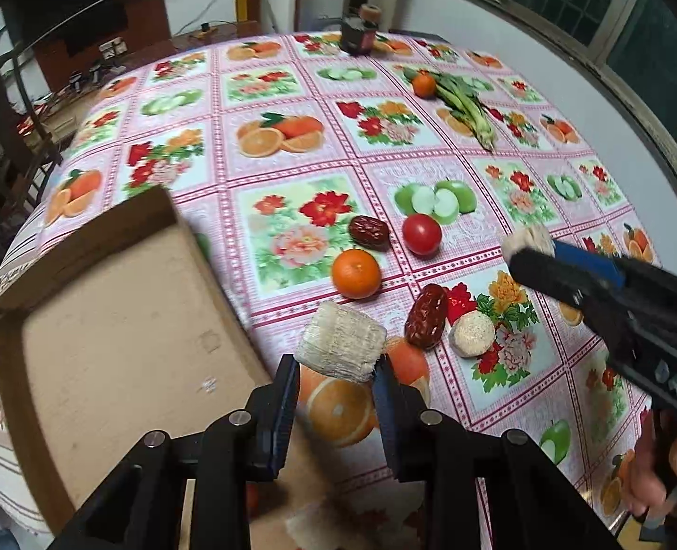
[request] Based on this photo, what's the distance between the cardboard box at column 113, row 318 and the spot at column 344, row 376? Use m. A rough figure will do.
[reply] around 0.18 metres
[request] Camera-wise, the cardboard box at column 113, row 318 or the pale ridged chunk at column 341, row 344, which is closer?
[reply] the pale ridged chunk
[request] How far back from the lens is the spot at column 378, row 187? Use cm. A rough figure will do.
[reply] around 25 centimetres
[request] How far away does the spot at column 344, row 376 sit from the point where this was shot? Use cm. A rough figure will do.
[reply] around 11 centimetres
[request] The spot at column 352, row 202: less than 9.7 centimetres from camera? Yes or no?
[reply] no
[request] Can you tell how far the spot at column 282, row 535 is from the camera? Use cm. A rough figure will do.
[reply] around 12 centimetres
